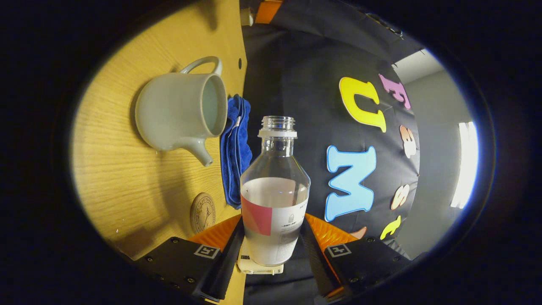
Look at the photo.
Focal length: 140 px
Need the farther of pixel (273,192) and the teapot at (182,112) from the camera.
I think pixel (273,192).
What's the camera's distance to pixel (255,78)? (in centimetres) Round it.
It's 54 cm away.
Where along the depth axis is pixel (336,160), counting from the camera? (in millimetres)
517 mm or so.
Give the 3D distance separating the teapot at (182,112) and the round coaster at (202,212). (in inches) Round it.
Just about 6 in.
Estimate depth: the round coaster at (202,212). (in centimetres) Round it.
Estimated at 16 cm.
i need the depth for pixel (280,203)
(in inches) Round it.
4 in from the camera.
